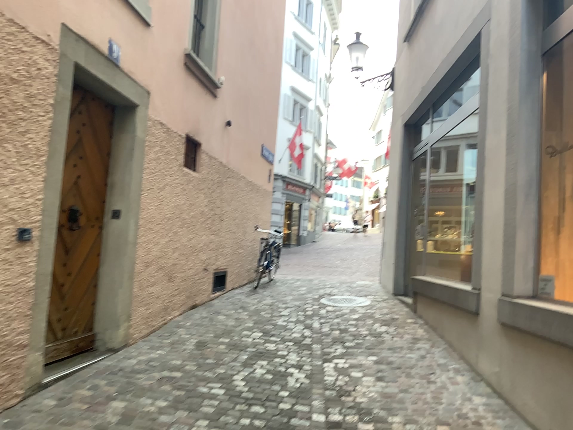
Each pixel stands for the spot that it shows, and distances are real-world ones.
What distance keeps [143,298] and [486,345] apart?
2.99 m

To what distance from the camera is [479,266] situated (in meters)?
3.90

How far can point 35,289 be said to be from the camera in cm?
292

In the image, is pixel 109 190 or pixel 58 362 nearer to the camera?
pixel 58 362

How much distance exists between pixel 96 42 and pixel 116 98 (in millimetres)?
661

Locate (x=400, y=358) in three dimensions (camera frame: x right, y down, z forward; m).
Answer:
(1.05, 1.26, 4.22)

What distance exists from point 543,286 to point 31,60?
355cm

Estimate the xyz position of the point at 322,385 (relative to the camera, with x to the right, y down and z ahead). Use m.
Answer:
(0.30, 1.27, 3.58)

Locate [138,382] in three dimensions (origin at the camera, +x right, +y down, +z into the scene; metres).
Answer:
(-1.01, 1.18, 3.36)

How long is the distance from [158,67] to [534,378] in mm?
4018

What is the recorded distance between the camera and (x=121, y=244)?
4125mm

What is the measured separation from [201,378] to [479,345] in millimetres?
2158

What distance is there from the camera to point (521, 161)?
3.37 metres

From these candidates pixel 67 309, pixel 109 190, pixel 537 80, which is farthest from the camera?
pixel 109 190

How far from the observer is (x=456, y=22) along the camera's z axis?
4688 mm

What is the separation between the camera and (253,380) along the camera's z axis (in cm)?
357

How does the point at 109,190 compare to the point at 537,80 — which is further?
the point at 109,190

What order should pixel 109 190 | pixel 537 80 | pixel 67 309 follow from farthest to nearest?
pixel 109 190, pixel 67 309, pixel 537 80

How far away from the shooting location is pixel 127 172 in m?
4.24

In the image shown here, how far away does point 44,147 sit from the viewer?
2.98 m

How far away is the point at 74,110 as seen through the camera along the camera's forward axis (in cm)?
366

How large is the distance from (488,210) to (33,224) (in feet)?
10.5
